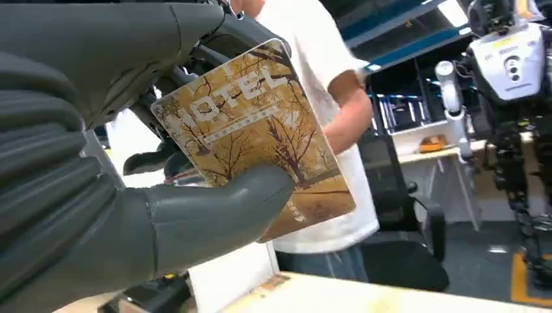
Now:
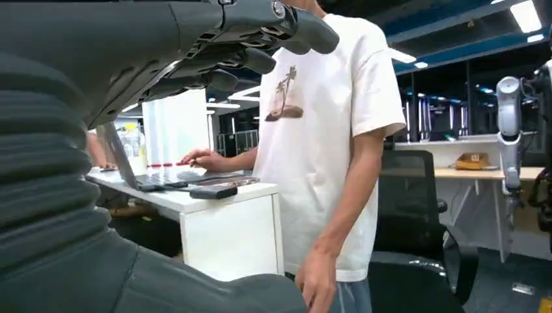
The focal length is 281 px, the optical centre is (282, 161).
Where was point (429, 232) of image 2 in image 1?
[402, 206]
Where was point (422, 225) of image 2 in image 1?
[396, 203]
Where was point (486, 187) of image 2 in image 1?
[449, 165]
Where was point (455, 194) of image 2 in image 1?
[424, 176]
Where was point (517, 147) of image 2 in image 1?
[463, 121]
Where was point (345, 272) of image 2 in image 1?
[328, 237]
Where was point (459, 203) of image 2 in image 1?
[429, 182]
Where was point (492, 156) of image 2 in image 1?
[448, 135]
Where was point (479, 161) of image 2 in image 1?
[438, 142]
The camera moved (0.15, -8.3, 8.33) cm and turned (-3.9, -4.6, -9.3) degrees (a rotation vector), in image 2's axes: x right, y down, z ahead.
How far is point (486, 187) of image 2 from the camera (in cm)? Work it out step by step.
Same point in image 1: (449, 165)
Lens distortion: small
Corrected for the turn = (449, 165) rotated by (3.9, 4.6, 9.3) degrees = (479, 176)
Disparity in y = 176 − 187 = -11 px
Pixels from centre = 176 − 161 = 15 px
Depth = (focal length × move down − pixels from centre × move ahead) / disparity = (281 × (-8.3) − 15 × 8.33) / (-11) = (-2332.3 − 124.95) / (-11) = -2457.25 / (-11) = 223.4 cm
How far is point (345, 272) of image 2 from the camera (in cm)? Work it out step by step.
Same point in image 1: (328, 237)
Lens distortion: small
Corrected for the turn = (328, 237) rotated by (3.9, 4.6, 9.3) degrees = (339, 226)
Disparity in y = 226 − 272 = -46 px
Pixels from centre = 226 − 161 = 65 px
Depth = (focal length × move down − pixels from centre × move ahead) / disparity = (281 × (-8.3) − 65 × 8.33) / (-46) = (-2332.3 − 541.45) / (-46) = -2873.75 / (-46) = 62.5 cm
